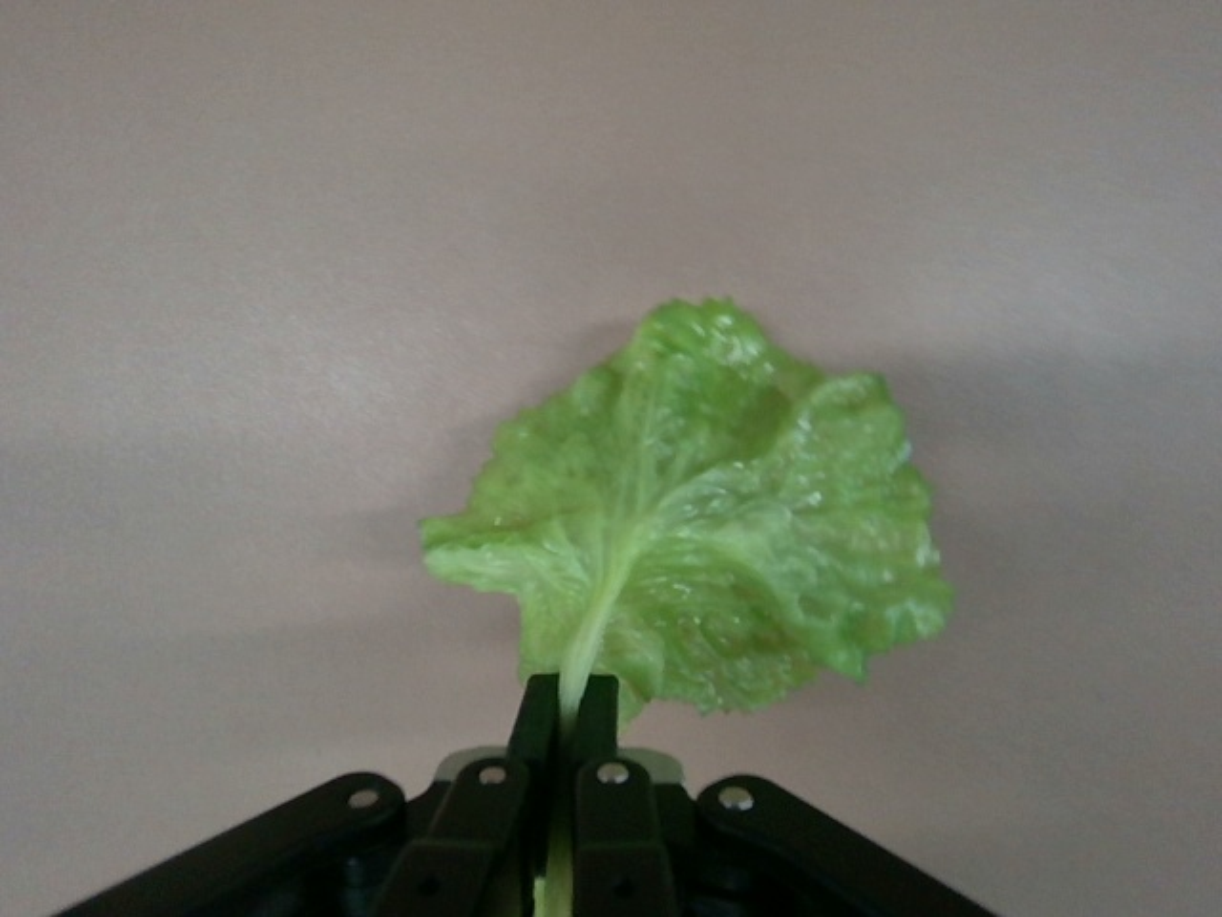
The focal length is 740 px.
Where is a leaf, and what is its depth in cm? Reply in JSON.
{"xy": [701, 520], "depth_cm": 19.8}
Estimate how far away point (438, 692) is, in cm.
24.6
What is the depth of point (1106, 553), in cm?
24.2
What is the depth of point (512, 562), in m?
0.197
